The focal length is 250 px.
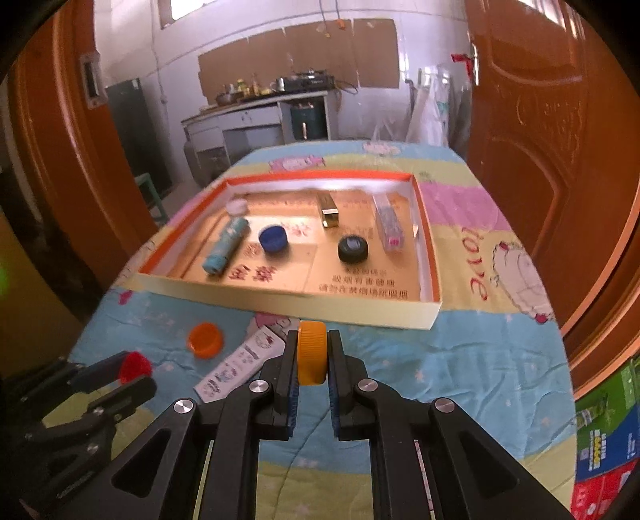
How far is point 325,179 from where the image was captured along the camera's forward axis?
1.120 ft

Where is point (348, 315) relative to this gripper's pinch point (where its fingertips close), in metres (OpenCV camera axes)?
(0.023, -0.005, 0.052)

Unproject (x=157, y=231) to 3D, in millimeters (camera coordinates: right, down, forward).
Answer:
(-273, -73, 359)

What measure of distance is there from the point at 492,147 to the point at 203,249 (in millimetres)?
923

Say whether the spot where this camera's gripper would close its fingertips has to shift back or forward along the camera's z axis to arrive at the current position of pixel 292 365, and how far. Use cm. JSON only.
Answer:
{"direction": "back", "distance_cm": 3.7}

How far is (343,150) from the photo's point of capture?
50.5 centimetres

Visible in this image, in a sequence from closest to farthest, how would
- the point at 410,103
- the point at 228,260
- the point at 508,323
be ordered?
the point at 508,323, the point at 228,260, the point at 410,103

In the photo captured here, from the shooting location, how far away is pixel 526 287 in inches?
7.28

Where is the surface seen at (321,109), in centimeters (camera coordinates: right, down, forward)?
(3.6, -114.7, 144.4)

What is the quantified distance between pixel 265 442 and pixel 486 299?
0.705 ft

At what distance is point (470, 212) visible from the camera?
0.286 metres

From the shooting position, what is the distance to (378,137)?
3.766ft

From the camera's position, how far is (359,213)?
11.46 inches

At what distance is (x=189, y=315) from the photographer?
0.710 ft

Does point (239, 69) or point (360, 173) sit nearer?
point (360, 173)

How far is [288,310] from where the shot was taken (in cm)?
19.5

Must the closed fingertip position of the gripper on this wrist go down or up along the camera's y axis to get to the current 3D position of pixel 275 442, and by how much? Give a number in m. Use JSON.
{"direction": "down", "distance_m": 0.072}

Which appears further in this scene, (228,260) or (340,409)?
(228,260)

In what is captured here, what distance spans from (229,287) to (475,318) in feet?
0.678

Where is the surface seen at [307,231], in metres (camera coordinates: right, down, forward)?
(-0.009, -0.048, 0.275)

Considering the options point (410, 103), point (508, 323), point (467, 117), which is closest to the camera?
point (508, 323)

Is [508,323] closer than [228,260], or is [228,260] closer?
[508,323]

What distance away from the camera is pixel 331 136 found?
1.527 m

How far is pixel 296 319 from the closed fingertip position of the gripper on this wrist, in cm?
7.2

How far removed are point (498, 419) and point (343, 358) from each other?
0.438 ft

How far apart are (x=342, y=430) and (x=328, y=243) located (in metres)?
0.208

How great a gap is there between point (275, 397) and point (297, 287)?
151 millimetres
